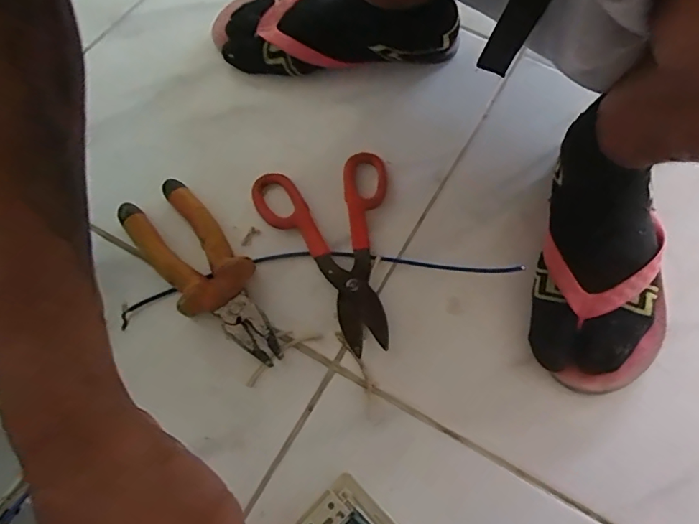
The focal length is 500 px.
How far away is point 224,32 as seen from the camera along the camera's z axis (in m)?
0.53

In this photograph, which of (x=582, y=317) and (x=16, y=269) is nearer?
(x=16, y=269)

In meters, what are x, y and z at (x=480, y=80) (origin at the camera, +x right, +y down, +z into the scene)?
(0.143, -0.199, 0.533)

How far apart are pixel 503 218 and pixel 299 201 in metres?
0.19

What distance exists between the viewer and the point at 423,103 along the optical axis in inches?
20.60

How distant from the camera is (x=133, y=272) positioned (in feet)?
1.38

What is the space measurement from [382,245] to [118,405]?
28.7 centimetres

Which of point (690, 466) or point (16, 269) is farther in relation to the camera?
point (690, 466)

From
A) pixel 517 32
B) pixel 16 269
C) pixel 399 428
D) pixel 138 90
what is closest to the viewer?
pixel 16 269

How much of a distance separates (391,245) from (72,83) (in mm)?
276

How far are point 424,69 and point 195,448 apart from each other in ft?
1.39

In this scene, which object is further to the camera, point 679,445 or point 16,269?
point 679,445

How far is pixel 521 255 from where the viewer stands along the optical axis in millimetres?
435

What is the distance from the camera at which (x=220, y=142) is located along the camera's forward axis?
48.2cm

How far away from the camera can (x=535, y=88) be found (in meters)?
0.52

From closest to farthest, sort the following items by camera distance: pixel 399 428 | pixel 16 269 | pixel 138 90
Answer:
1. pixel 16 269
2. pixel 399 428
3. pixel 138 90

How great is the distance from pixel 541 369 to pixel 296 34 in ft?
1.30

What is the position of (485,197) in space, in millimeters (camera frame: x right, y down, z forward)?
(131, -63, 471)

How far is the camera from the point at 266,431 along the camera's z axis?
38.7cm

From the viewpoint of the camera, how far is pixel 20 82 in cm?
21.2

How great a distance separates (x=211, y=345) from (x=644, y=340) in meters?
0.36

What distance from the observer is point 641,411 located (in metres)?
0.38

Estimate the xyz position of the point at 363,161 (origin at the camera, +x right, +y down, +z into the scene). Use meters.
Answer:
(0.015, -0.097, 0.480)
